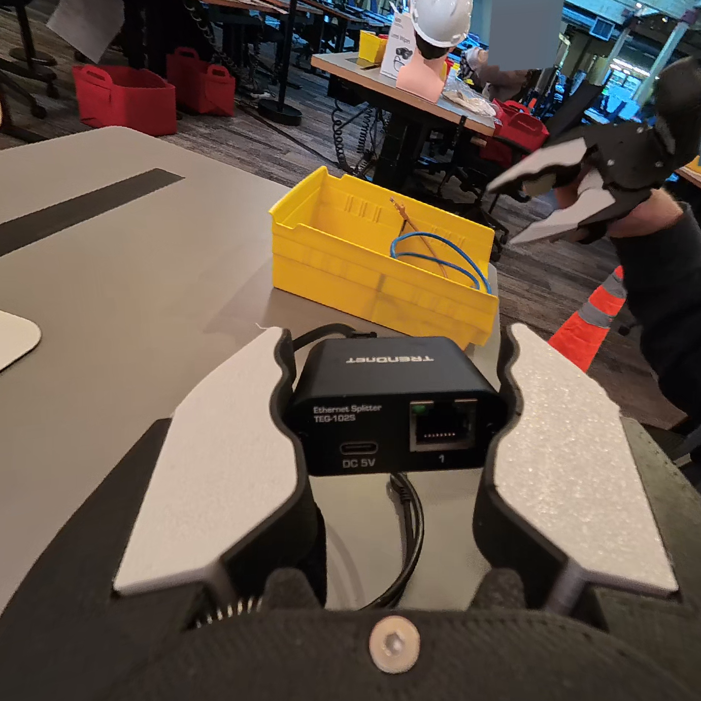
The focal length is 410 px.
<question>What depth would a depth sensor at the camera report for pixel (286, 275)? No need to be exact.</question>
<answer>0.5 metres</answer>
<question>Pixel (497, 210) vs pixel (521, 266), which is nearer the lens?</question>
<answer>pixel (521, 266)</answer>
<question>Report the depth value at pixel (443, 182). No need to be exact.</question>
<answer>3.2 metres</answer>
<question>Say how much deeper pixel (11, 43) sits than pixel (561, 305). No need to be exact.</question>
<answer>0.9 metres</answer>
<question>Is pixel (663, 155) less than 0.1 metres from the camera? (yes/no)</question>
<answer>no</answer>
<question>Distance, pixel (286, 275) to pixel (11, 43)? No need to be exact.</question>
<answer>4.1 metres</answer>
